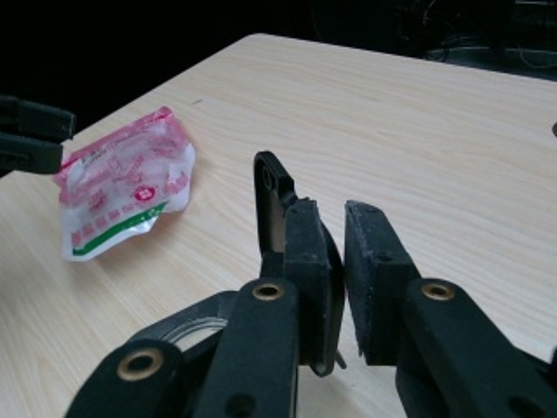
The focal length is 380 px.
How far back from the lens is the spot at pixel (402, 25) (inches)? 65.9 in.
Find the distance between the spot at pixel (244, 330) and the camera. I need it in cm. 6.2 cm.
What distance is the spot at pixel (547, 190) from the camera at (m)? 0.300 m.
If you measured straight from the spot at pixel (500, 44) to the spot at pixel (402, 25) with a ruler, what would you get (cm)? 44.1 cm.
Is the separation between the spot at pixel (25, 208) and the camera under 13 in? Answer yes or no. No.
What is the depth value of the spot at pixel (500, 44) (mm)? 1412 mm.
